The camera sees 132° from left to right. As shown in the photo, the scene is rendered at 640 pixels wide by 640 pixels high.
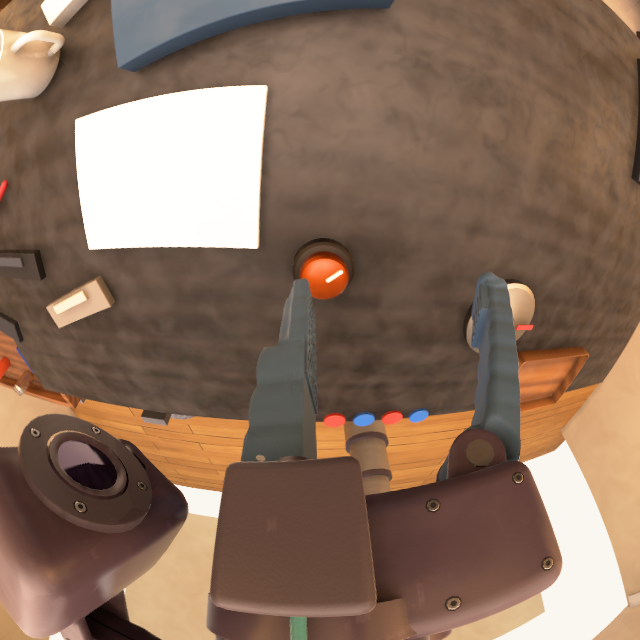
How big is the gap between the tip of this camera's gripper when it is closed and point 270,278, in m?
0.105

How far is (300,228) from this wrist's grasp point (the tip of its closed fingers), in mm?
96

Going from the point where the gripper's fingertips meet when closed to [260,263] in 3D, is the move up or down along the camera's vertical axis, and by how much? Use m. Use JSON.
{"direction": "up", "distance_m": 0.044}

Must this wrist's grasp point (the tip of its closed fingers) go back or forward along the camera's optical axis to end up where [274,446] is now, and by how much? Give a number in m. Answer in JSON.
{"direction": "back", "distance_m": 0.115}

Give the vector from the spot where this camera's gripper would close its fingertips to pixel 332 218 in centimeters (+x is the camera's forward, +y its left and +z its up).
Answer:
(5.4, -1.8, 8.3)

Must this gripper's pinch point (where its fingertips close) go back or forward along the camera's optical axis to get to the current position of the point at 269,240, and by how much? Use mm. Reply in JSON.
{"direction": "forward", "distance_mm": 65}

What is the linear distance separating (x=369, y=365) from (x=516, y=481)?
0.317 meters

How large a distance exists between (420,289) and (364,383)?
16.3cm

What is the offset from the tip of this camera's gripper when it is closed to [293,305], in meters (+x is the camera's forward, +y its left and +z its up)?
(-0.039, 0.010, -0.007)

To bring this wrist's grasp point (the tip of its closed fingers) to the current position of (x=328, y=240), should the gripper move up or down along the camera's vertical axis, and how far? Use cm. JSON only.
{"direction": "up", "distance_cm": 6.2}

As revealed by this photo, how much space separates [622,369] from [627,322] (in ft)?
8.629

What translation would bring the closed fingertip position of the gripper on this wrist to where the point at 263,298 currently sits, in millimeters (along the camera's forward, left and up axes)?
(103, 58, 9)

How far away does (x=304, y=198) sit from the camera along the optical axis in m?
0.245

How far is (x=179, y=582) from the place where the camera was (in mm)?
2303

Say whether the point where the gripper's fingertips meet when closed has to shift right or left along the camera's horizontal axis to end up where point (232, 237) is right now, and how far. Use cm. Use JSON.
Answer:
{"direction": "left", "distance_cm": 8.1}

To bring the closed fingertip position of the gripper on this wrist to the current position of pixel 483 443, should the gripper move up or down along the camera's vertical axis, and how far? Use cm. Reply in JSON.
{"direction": "down", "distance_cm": 5.9}

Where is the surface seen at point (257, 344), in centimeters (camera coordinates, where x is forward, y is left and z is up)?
(34.4, 7.9, -3.1)

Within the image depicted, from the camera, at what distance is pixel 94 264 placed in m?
0.265

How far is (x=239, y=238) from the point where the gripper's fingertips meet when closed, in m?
0.112

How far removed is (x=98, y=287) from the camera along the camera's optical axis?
26.9cm
